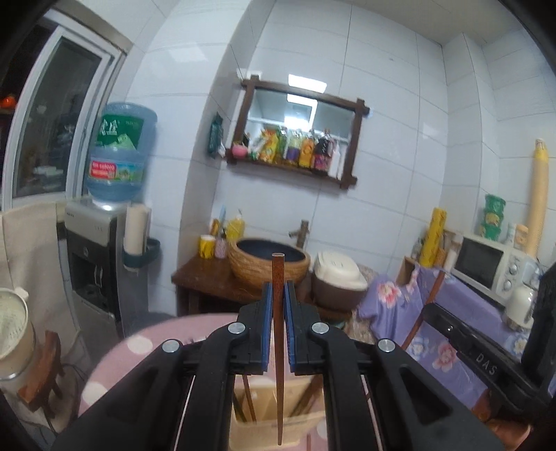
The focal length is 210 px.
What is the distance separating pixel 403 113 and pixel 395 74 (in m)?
0.319

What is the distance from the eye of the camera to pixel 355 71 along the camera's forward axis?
102.8cm

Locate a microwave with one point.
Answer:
(486, 264)

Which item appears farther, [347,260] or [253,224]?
[253,224]

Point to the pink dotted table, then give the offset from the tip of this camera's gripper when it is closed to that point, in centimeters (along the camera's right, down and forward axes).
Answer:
[139,350], offset (-34.0, 25.5, 24.8)

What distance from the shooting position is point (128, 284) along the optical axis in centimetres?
71.3

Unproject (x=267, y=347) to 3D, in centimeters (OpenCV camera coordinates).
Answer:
(-0.4, 4.4, 7.3)

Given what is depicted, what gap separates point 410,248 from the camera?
1.253m

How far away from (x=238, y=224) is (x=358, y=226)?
0.715 metres

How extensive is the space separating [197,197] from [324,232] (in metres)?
0.737

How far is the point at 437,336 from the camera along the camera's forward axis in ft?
2.353

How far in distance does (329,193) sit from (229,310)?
829 mm

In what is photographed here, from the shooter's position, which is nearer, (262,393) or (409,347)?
(262,393)

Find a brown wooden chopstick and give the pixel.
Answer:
(278, 332)

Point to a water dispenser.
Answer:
(97, 264)

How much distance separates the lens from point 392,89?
1.040 metres

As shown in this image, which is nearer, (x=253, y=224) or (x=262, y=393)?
(x=262, y=393)

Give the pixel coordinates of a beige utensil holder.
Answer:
[268, 426]

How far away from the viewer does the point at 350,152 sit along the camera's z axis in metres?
1.115

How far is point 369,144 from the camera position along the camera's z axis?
1132 mm

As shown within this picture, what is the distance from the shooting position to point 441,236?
39.91 inches

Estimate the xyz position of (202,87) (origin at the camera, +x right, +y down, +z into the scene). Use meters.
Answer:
(-0.325, -0.622, 0.718)
